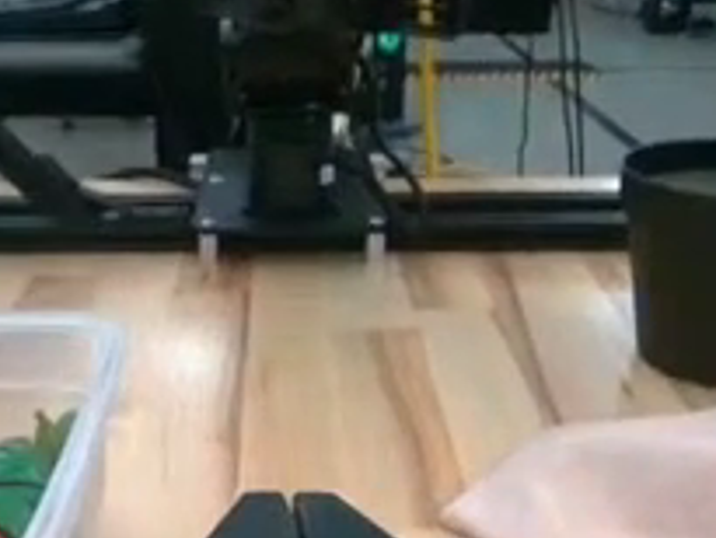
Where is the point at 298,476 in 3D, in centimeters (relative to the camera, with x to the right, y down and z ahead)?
(-2.6, 8.7, 46.9)

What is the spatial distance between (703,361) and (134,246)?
36.2 centimetres

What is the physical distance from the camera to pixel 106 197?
76.3cm

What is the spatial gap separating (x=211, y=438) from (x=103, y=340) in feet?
0.397

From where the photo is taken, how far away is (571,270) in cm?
71.5

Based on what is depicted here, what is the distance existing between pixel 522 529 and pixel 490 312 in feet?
0.760

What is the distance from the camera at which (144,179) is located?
2.810 feet

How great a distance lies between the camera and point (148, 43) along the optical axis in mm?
1064

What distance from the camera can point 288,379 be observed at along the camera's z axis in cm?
55.7

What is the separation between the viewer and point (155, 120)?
1097mm

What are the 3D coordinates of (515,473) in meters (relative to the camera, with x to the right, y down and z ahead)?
(0.061, 0.082, 0.460)

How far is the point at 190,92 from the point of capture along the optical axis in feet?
3.422

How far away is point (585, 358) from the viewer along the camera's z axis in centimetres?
59.7

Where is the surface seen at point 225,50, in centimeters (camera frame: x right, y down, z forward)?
(-8.6, -13.6, 71.6)

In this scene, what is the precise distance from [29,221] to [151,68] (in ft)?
1.198

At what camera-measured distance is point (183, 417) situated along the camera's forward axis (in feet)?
1.690

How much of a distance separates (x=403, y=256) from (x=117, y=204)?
0.197 m
